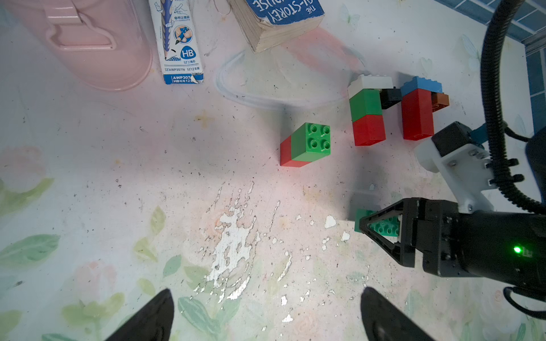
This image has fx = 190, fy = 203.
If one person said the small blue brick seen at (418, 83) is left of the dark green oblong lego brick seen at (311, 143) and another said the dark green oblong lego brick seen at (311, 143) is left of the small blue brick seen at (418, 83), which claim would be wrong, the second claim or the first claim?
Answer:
the first claim
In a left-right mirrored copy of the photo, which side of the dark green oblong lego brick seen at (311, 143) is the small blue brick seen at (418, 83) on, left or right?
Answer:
left
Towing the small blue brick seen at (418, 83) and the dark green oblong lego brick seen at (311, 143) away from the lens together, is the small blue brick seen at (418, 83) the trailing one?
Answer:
no
